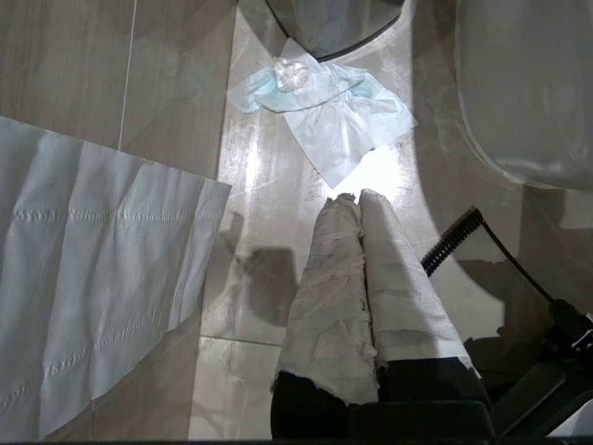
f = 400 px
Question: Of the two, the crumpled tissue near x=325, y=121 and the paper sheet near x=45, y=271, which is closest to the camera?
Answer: The paper sheet

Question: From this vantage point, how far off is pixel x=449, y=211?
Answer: 624 millimeters

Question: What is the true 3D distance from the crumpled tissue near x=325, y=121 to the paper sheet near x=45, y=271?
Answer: 529 millimeters

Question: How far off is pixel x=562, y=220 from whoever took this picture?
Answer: 618 millimeters

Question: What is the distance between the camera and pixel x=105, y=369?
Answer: 192 millimeters

